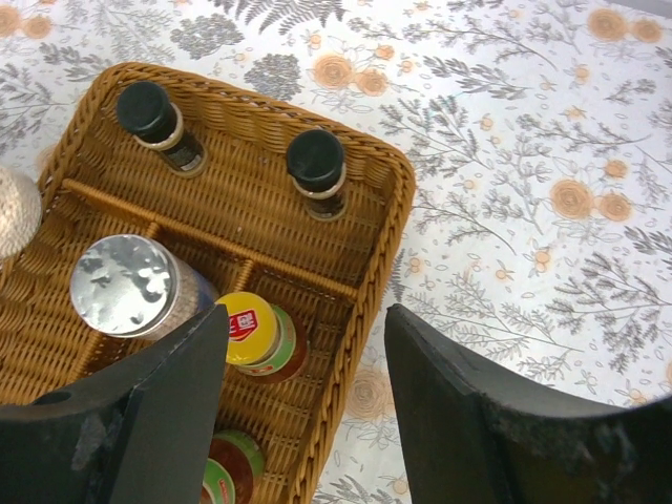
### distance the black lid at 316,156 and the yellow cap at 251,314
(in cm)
14.5 centimeters

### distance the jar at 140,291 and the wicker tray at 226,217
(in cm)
17.7 centimeters

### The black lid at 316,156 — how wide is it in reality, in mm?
39 millimeters

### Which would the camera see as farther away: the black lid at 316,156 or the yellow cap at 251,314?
the black lid

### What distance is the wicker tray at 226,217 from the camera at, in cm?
41.7 centimeters

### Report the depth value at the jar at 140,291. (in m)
0.250 meters

